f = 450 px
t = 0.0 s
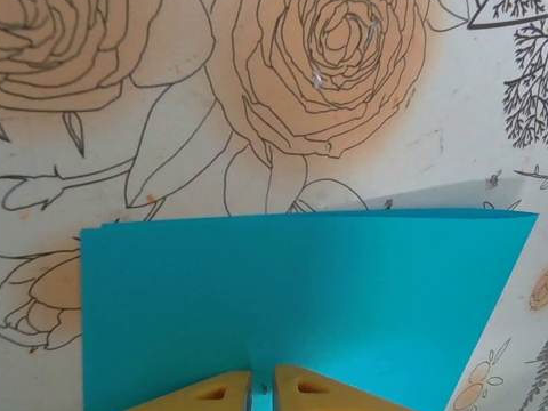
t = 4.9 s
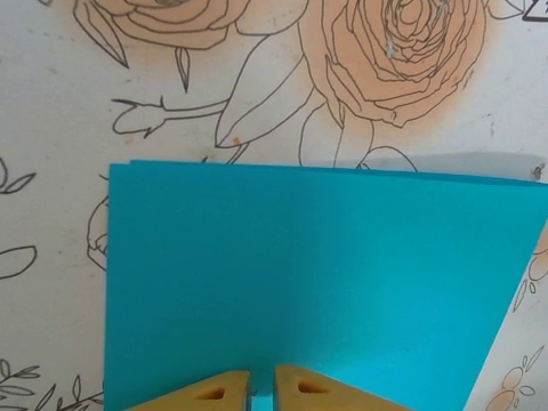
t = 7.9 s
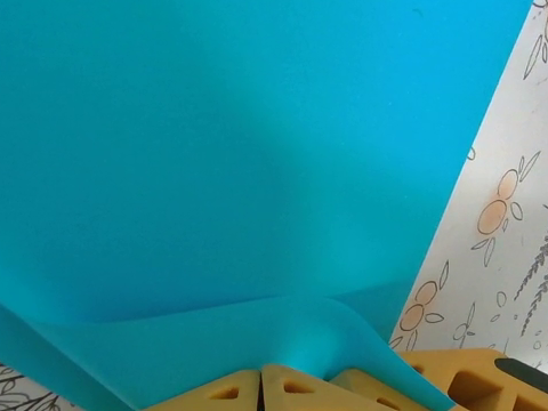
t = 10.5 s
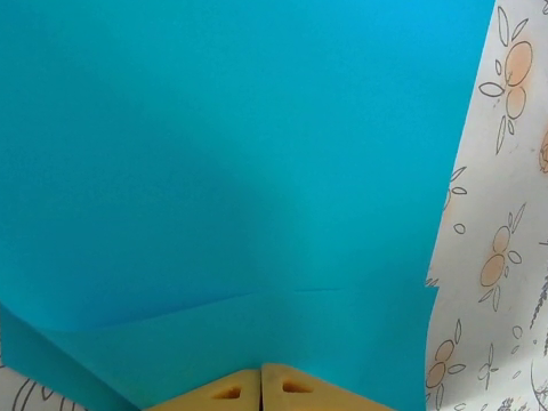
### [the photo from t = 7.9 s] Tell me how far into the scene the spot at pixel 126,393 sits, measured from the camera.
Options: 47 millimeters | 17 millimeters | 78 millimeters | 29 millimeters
78 millimeters

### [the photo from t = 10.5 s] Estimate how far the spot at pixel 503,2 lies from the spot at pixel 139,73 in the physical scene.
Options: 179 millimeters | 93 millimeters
93 millimeters

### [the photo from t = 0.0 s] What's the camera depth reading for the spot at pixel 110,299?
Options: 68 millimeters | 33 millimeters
68 millimeters

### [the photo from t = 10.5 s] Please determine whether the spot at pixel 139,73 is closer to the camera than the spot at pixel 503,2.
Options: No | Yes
Yes

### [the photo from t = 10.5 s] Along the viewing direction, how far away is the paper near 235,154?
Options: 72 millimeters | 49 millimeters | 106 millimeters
72 millimeters

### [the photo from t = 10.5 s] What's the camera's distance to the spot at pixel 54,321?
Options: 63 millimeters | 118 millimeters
63 millimeters

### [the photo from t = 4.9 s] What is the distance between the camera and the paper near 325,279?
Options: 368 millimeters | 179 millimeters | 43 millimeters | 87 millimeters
87 millimeters

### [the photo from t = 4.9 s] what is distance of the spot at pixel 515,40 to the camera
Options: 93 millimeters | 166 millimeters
93 millimeters

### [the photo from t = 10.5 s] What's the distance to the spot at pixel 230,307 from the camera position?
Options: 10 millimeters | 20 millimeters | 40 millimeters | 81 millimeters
81 millimeters

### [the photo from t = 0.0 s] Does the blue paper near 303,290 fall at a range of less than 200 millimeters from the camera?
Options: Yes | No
Yes

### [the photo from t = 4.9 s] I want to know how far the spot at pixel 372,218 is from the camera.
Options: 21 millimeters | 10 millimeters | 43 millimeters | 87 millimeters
87 millimeters

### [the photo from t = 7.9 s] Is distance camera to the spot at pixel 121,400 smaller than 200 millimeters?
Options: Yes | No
Yes

